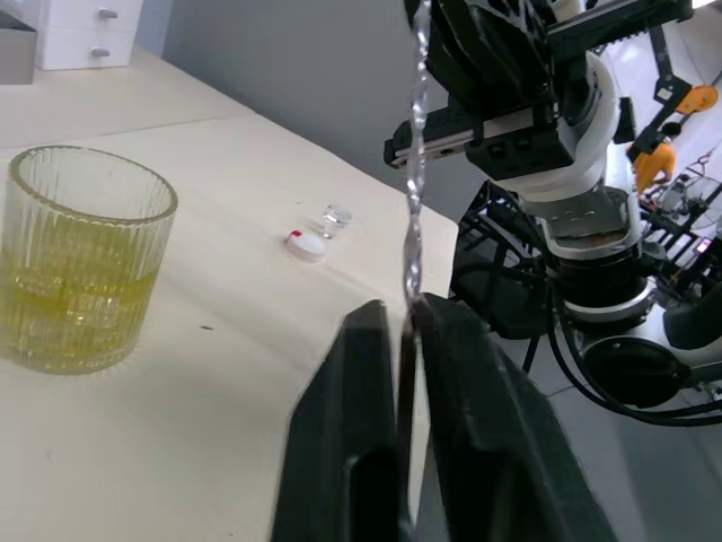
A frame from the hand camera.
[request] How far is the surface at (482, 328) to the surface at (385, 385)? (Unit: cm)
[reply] 2.3 cm.
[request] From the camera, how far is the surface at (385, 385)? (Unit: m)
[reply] 0.065 m.
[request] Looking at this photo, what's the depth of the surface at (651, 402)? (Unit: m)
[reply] 0.308 m.
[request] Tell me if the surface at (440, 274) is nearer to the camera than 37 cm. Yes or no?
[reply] No.
